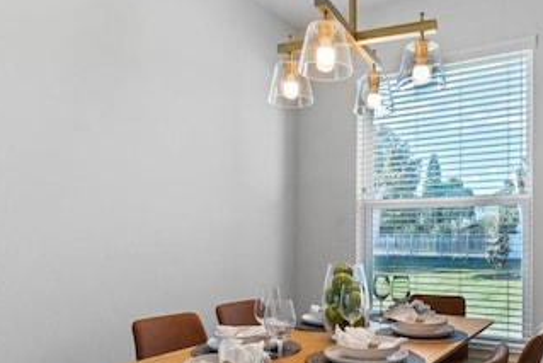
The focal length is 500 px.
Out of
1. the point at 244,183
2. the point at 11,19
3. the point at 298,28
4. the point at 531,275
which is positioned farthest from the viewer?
the point at 298,28

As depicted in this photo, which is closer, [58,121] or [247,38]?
[58,121]

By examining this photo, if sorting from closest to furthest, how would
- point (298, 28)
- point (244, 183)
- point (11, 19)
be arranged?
point (11, 19)
point (244, 183)
point (298, 28)

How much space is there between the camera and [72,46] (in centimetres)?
252

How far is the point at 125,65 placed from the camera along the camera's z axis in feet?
8.99

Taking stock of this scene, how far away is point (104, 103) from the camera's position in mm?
2632

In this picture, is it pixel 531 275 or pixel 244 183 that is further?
pixel 244 183

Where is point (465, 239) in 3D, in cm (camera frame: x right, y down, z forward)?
(125, 37, 307)

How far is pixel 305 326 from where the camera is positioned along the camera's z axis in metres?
2.27

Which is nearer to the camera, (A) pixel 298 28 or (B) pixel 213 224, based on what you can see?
(B) pixel 213 224

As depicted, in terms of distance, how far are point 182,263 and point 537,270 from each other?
208 centimetres

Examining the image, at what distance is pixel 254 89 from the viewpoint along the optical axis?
3587mm

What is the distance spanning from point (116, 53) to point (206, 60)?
2.13 ft

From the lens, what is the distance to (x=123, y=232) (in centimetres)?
265

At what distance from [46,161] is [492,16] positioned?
2.62 m

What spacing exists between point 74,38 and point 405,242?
2240 mm

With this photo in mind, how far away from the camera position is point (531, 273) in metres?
2.77

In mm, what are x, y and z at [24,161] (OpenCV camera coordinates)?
(-1011, -71, 2301)

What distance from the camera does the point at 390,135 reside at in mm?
3496

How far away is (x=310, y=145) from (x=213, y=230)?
1103 millimetres

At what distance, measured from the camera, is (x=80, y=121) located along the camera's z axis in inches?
99.5

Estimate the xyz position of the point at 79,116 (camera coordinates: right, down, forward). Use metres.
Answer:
(-0.86, -0.28, 2.52)

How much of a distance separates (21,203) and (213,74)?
1428 millimetres
